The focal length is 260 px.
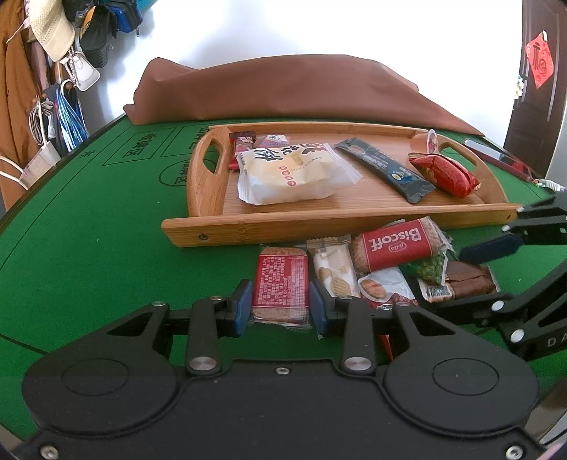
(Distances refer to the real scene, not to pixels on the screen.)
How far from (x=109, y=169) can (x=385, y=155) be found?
0.401m

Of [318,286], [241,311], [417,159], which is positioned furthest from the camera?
[417,159]

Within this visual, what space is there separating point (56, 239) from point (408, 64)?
48.87 inches

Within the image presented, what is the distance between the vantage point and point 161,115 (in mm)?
513

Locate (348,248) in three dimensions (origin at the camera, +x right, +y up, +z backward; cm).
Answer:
(4.9, -1.9, -19.2)

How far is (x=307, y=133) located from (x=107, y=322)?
37.1cm

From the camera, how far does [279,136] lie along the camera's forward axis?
0.324m

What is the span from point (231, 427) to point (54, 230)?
1.059ft

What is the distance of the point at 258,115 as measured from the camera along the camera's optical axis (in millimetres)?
514

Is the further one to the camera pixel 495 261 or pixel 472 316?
pixel 495 261

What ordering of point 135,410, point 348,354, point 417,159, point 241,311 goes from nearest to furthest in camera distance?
point 135,410 → point 348,354 → point 241,311 → point 417,159

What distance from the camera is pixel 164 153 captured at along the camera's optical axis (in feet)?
1.255

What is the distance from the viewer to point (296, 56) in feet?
1.730

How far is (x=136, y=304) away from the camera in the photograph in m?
0.165

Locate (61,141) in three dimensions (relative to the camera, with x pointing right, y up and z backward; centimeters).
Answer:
(-75.0, 28.0, -63.2)

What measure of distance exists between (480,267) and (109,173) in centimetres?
47.0

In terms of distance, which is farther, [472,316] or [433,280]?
[433,280]

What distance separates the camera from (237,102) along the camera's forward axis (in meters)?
0.505

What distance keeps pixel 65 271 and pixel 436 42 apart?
1364mm

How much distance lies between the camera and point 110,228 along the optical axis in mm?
233

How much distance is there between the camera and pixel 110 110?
908mm

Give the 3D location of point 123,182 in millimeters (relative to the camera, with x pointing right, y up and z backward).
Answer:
(-217, 57, -312)
